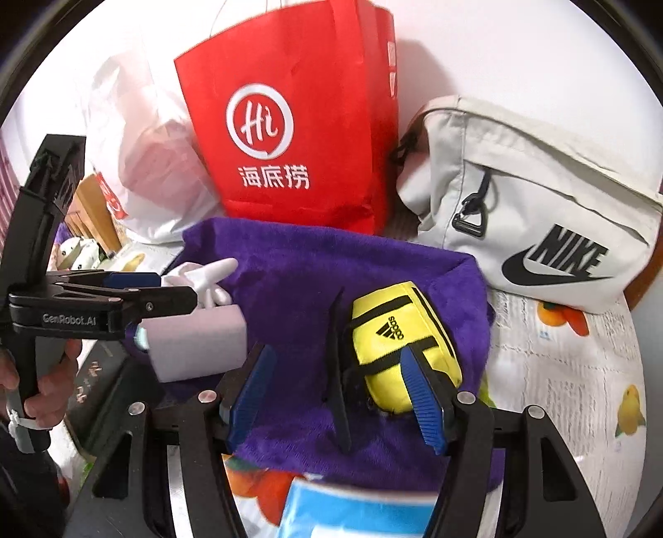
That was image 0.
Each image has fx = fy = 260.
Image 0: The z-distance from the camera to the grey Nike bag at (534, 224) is 17 cm.
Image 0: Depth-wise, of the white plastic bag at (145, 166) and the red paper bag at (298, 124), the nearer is the red paper bag.
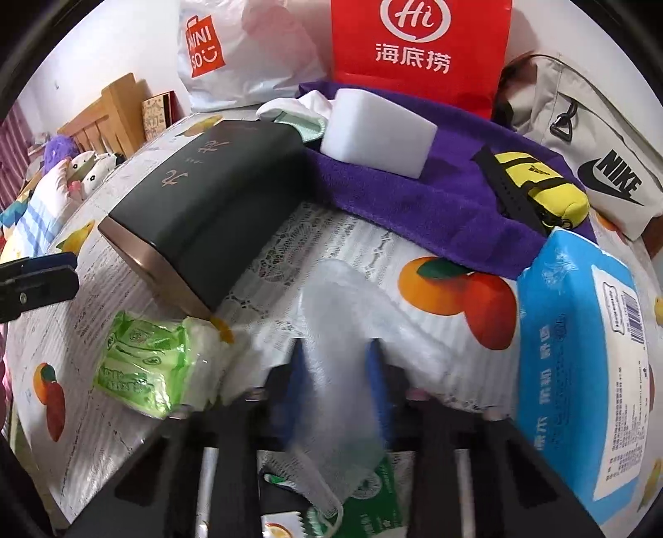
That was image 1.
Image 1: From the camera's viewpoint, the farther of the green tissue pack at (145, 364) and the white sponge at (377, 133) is the white sponge.
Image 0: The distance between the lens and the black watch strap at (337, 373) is 17 cm.
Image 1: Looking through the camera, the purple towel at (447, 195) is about 13 cm away.
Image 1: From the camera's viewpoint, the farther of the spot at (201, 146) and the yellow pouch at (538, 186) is the yellow pouch at (538, 186).
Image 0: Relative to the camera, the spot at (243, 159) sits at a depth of 25 cm.
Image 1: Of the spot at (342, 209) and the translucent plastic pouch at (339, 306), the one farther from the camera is the spot at (342, 209).
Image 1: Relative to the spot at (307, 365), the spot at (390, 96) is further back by 13 cm.
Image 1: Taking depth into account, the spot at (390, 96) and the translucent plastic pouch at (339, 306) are 28 cm apart.
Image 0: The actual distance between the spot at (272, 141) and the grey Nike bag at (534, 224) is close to 26 cm.
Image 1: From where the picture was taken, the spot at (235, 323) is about 13 cm away.
